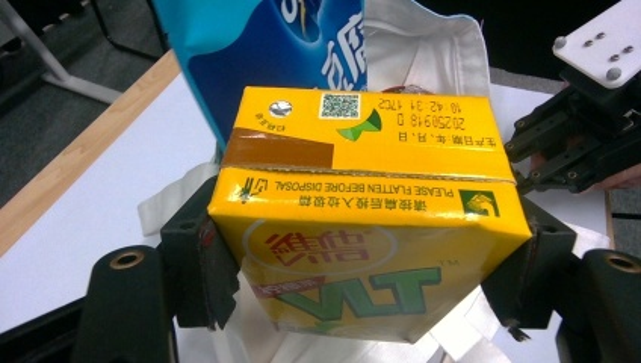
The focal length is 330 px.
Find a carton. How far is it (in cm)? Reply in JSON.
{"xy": [366, 210], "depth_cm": 6.0}
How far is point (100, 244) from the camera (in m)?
0.31
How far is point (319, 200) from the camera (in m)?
0.06
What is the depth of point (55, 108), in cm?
138.8
